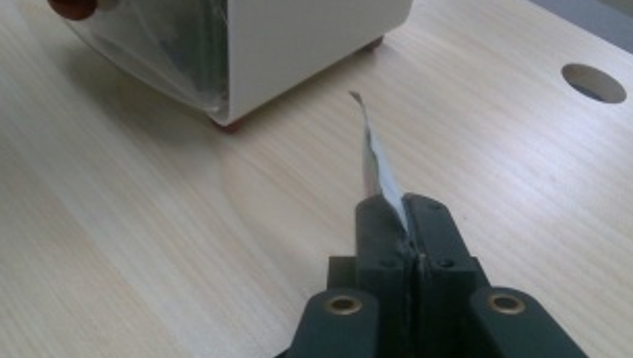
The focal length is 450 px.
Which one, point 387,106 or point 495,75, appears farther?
point 495,75

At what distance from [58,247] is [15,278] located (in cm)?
1.7

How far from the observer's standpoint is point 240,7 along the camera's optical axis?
0.169 meters

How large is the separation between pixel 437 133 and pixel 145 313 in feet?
0.567

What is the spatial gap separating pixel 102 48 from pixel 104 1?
24mm

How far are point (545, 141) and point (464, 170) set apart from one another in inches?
2.67

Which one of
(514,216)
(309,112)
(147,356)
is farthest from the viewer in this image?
(309,112)

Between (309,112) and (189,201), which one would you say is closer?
(189,201)

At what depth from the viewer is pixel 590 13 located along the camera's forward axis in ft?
5.180

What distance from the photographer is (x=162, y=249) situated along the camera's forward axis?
179 mm

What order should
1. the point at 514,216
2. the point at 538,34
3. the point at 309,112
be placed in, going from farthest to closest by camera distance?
the point at 538,34 → the point at 309,112 → the point at 514,216

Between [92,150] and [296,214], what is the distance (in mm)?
96

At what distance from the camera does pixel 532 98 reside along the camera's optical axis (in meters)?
0.292

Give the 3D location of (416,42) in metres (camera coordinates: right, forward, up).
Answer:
(0.072, 0.318, 0.096)

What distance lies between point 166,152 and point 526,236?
0.174 metres

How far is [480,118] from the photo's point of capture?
0.266m

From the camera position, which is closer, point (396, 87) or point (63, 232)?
point (63, 232)

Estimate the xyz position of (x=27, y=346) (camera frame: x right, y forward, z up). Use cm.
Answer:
(-9.2, 15.0, -5.4)

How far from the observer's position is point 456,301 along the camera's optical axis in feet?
0.252

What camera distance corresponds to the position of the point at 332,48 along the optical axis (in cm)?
24.0

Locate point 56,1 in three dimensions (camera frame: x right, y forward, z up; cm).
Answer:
(-9.9, 18.4, 6.8)

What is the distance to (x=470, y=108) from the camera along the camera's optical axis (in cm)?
27.2

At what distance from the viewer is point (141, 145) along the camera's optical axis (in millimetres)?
215
